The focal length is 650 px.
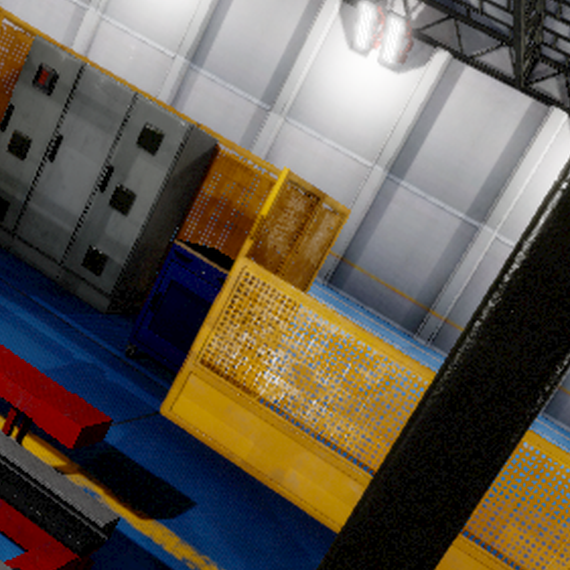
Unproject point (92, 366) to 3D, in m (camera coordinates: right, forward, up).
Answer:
(-1.65, 5.74, -0.74)

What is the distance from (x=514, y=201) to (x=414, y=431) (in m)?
20.1

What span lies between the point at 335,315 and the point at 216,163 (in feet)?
10.8

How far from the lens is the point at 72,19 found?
2582cm

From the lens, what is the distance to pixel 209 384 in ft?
17.6

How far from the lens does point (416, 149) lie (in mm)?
21259

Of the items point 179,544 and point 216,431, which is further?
point 216,431

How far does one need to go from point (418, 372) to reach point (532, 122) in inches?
689

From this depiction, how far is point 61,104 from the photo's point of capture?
7505 millimetres

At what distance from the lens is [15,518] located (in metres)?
3.06

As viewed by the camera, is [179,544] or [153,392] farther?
[153,392]

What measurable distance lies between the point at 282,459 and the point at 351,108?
727 inches

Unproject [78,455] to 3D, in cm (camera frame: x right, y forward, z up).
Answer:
(-133, 421, -113)

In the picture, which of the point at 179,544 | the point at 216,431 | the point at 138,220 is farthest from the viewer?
the point at 138,220

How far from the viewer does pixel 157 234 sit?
739cm

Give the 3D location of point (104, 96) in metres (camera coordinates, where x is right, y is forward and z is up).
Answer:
(-1.83, 7.33, 1.87)

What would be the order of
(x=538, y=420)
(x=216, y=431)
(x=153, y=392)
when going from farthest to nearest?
(x=538, y=420), (x=153, y=392), (x=216, y=431)

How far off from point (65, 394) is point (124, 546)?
0.90 meters

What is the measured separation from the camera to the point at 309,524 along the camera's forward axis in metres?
4.81

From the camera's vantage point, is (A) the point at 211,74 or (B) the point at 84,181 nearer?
(B) the point at 84,181

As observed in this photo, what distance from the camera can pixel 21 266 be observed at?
742 cm

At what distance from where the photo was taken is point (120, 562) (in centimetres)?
335

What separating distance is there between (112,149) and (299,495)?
13.9 ft
